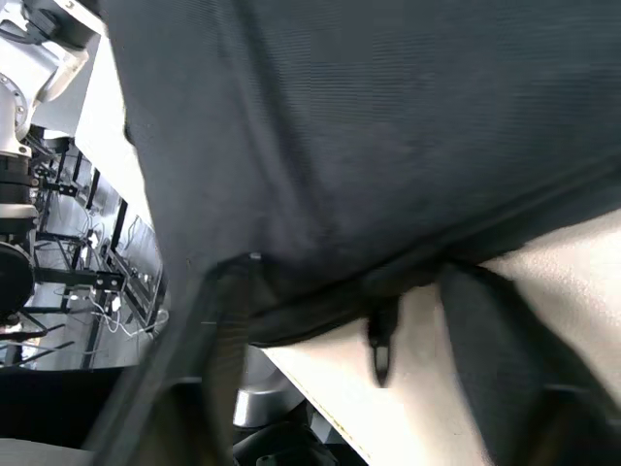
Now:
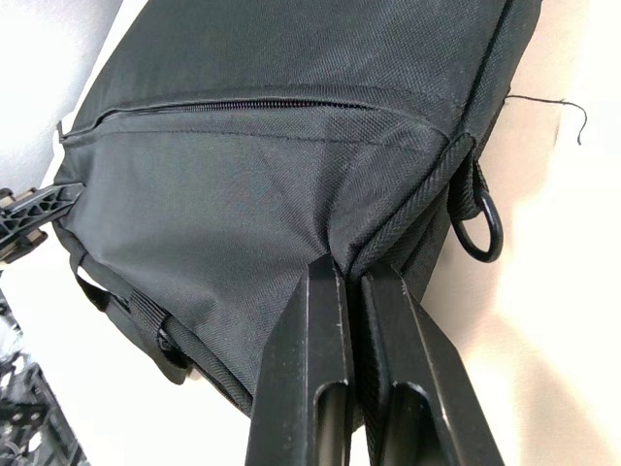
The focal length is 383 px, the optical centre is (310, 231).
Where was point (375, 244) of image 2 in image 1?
moved
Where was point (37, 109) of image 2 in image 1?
out of view
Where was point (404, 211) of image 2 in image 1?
moved
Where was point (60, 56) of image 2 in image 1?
out of view
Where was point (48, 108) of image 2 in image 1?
out of view
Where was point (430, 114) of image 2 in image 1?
moved
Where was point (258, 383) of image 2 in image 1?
on the gripper
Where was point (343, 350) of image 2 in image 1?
on the gripper
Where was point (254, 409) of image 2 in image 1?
on the gripper
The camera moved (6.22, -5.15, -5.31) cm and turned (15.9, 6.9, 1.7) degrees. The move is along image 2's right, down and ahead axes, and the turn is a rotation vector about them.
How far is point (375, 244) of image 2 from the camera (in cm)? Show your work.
In image 1: it moved, so can't triangulate
Depth by eye ≈ 8.7 cm
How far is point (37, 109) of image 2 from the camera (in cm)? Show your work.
In image 1: out of view, so can't triangulate
Depth by eye ≈ 66.7 cm
